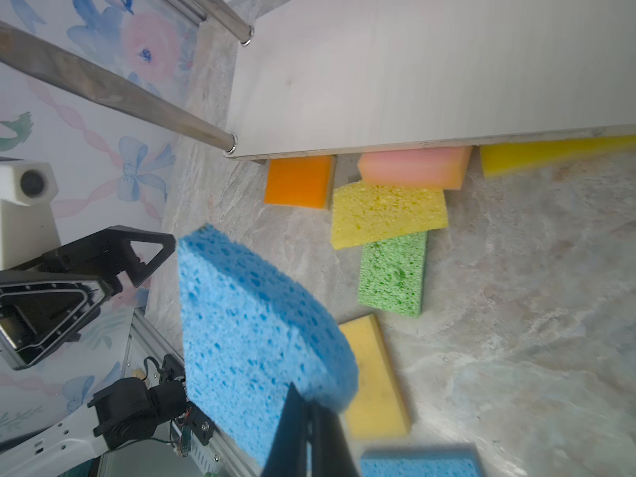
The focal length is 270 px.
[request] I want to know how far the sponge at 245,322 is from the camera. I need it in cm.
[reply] That's 8.1cm.
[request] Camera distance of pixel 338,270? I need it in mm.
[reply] It's 359mm away.
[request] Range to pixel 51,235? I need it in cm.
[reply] Roughly 24.4cm from the viewpoint.
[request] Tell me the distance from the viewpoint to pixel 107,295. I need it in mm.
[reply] 190mm or so.
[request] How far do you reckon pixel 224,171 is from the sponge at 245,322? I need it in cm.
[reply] Somewhere around 50.0cm.
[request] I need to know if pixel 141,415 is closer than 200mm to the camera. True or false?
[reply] false
